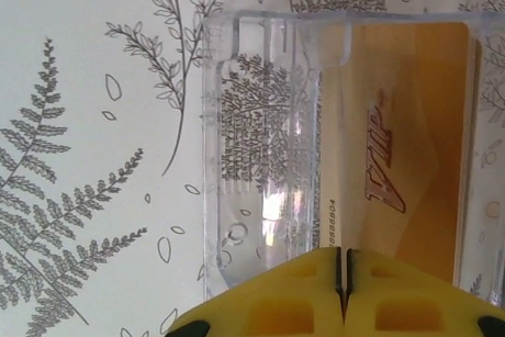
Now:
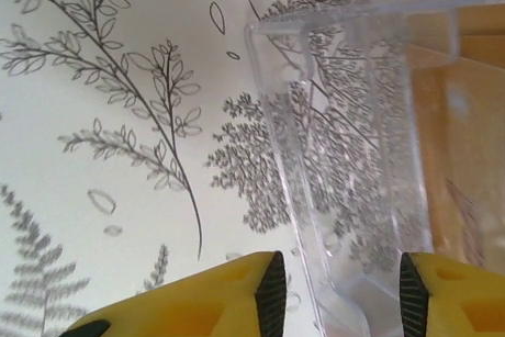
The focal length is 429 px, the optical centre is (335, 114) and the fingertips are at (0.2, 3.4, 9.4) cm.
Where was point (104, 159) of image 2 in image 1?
[131, 55]
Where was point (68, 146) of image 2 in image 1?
[110, 32]
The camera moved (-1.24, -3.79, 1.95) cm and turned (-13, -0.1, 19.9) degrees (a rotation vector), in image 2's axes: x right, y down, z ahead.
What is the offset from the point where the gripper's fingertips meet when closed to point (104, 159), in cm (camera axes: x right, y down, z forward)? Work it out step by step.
In image 1: (131, 55)
Lens distortion: small
Corrected for the turn = (131, 55) rotated by (13, 0.1, -19.9) degrees = (99, 31)
Shift in y = 31 - 159 = -128 px
Pixels from centre = 31 - 114 = -83 px
Depth = (focal length * move down - pixels from centre * move ahead) / shift = (429 * (-3.79) - (-83) * 1.95) / (-128) = (-1625.91 - (-161.85)) / (-128) = -1464.06 / (-128) = 11.4 cm
Right of the camera = (x - centre x) * depth / focal length = (104 - 335) * 11.4 / 429 = -6.1 cm
Down from the camera = (y - centre y) * depth / focal length = (159 - 114) * 11.4 / 429 = 1.2 cm
From the fingertips = (right, down, depth) - fingertips = (-6.1, 1.2, 11.4) - (0.2, 3.4, 9.4) = (-6.3, -2.2, 2.0) cm
Is that point where the fingertips would close? no
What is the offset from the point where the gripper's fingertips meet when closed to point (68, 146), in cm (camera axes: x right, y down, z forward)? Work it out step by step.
In image 1: (110, 32)
Lens distortion: small
Corrected for the turn = (110, 32) rotated by (13, 0.1, -19.9) degrees = (67, 16)
Shift in y = 16 - 146 = -130 px
Pixels from centre = 16 - 114 = -98 px
Depth = (focal length * move down - pixels from centre * move ahead) / shift = (429 * (-3.79) - (-98) * 1.95) / (-130) = (-1625.91 - (-191.1)) / (-130) = -1434.81 / (-130) = 11.0 cm
Right of the camera = (x - centre x) * depth / focal length = (68 - 335) * 11.0 / 429 = -6.8 cm
Down from the camera = (y - centre y) * depth / focal length = (146 - 114) * 11.0 / 429 = 0.8 cm
From the fingertips = (right, down, depth) - fingertips = (-6.8, 0.8, 11.0) - (0.2, 3.4, 9.4) = (-7.0, -2.6, 1.6) cm
Is that point where the fingertips would close? no
